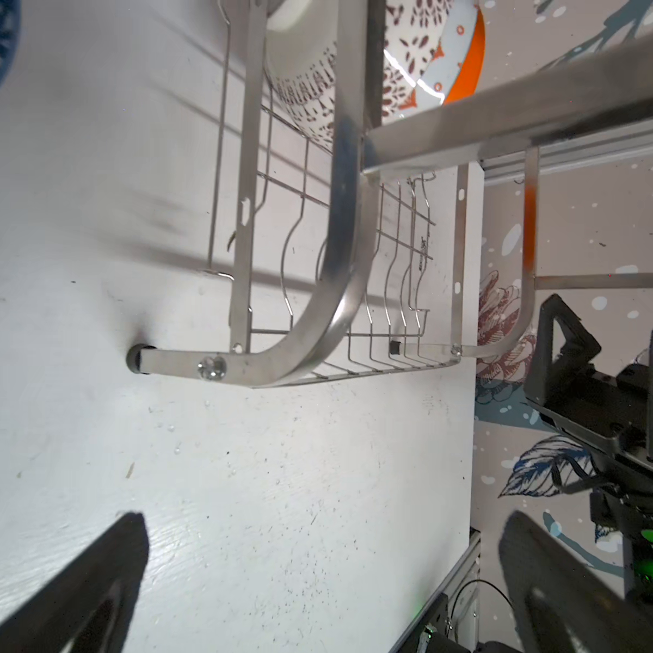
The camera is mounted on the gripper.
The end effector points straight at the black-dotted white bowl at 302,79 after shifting 1 centimetre to the left and 11 centimetres up.
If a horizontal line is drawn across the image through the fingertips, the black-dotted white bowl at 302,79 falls above it.
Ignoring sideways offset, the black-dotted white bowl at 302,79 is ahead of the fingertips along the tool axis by 15 centimetres.
